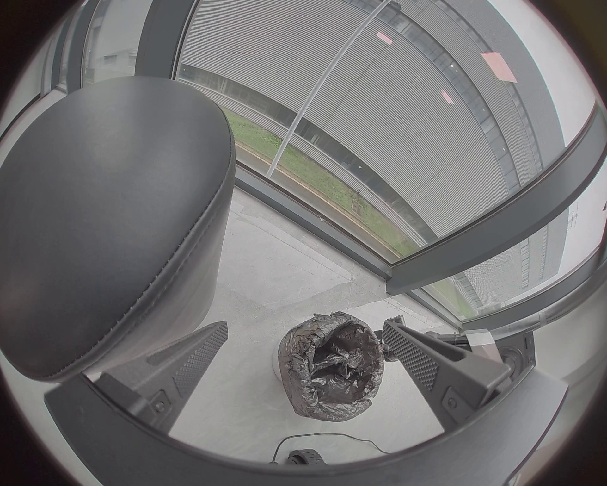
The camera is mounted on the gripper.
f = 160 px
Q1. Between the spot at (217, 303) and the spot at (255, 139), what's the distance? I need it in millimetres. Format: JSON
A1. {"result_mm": 573}

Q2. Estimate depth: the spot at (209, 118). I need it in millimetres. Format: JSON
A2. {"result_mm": 104}

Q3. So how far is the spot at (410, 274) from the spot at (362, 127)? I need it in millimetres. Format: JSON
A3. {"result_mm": 687}

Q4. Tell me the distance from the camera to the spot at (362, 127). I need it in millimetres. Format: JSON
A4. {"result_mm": 432}

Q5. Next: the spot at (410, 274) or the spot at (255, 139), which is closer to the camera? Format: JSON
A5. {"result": "spot at (255, 139)"}

